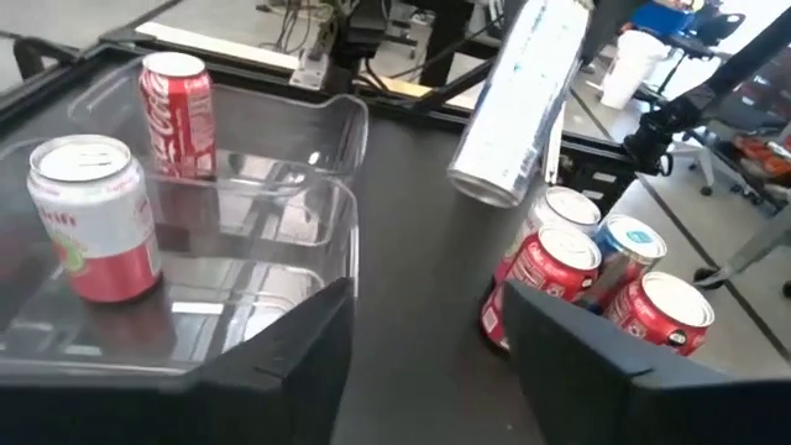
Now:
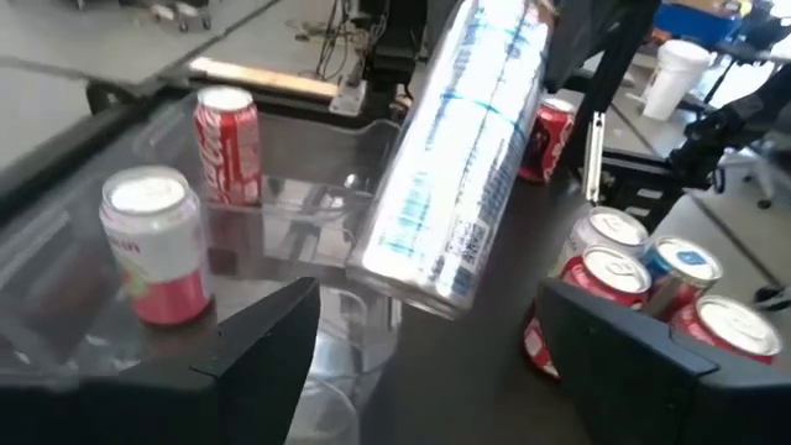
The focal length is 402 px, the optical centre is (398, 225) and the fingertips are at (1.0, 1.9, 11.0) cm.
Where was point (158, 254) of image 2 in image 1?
[98, 227]
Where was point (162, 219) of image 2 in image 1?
[101, 190]
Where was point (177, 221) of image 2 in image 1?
[119, 193]
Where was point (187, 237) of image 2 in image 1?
[130, 211]
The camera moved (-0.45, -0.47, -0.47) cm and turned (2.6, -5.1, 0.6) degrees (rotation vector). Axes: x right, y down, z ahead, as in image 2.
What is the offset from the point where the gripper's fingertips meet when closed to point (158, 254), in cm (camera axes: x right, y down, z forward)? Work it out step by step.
Match in image 1: (98, 227)
Lens distortion: small
With the camera's turn undone = (98, 227) rotated by (-2.6, 5.1, -0.6) degrees = (150, 247)
Disparity in x = 150 - 158 = -8 px, too small to triangulate
Depth by eye ~ 29.7 cm
Right of the camera ~ -18.0 cm
Down from the camera ~ 2.1 cm
Offset = (right, down, depth) - fingertips = (-18.0, 2.1, 29.7) - (1.0, 1.9, 11.0) = (-19.0, 0.2, 18.7) cm
Between the fingers? no
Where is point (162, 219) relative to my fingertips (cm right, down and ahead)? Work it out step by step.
Match in image 1: (101, 190)
Lens distortion: small
With the camera's turn undone = (101, 190) rotated by (-2.6, 5.1, -0.6) degrees = (153, 213)
Disparity in x = 153 - 162 = -9 px, too small to triangulate
Depth by eye ~ 29.1 cm
Right of the camera ~ -17.3 cm
Down from the camera ~ -0.5 cm
Offset = (right, down, depth) - fingertips = (-17.3, -0.5, 29.1) - (1.0, 1.9, 11.0) = (-18.3, -2.4, 18.1) cm
Between the fingers? no
